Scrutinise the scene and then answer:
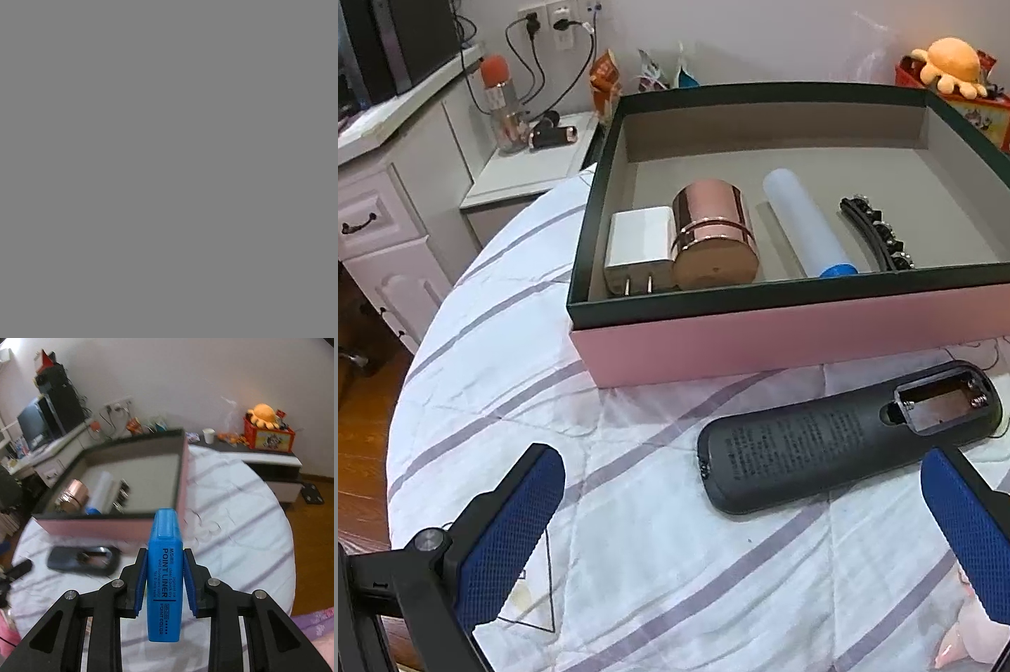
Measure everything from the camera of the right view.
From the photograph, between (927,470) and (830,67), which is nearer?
(927,470)

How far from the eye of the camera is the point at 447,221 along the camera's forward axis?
857 mm

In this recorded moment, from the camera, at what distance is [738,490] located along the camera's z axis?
167 mm

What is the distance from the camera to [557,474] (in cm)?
11.1

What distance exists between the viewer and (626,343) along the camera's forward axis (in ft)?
0.625

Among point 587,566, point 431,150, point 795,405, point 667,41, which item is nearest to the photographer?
point 587,566

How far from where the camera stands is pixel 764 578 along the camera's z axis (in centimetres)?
15.0

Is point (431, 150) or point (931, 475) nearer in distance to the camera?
point (931, 475)

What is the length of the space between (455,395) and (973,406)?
271 millimetres

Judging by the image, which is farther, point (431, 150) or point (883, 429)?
point (431, 150)

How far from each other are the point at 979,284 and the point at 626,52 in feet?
3.617

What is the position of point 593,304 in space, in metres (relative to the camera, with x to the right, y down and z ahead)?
(-0.033, -0.013, 0.176)

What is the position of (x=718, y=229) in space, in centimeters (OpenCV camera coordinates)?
(2.1, -5.3, 20.9)

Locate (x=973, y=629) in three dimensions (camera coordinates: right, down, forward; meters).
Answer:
(0.104, 0.112, 0.103)

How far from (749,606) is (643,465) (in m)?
0.077

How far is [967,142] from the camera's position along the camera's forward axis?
0.843ft

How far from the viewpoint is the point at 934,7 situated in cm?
75.1

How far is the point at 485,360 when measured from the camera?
0.234m

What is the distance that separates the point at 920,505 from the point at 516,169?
1.044 m

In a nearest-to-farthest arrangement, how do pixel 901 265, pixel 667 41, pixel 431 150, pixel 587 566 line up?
pixel 587 566, pixel 901 265, pixel 431 150, pixel 667 41

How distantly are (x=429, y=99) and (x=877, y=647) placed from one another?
1.094 metres

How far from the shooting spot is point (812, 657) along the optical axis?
125 millimetres

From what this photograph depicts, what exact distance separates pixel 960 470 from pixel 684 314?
122 millimetres
